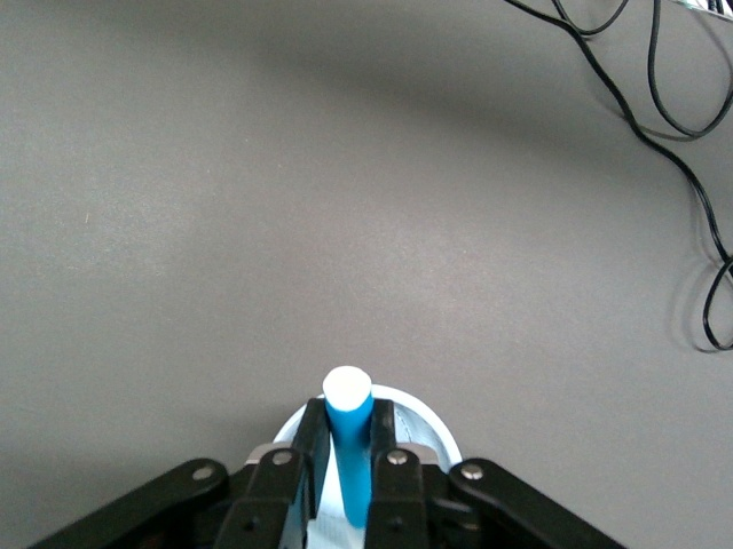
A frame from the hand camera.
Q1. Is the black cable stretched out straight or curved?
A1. The black cable is curved and loosely looped.

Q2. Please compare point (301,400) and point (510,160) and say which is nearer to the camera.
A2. Point (301,400).

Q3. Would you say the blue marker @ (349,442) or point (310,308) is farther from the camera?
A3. Point (310,308).

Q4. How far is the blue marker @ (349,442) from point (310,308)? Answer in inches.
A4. 6.2 inches.

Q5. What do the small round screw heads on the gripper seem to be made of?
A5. They seem to be made of metal.

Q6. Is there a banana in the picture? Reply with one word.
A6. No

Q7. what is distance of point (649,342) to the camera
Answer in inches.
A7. 13.1 inches.

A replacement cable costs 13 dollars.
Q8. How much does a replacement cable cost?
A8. 13 dollars

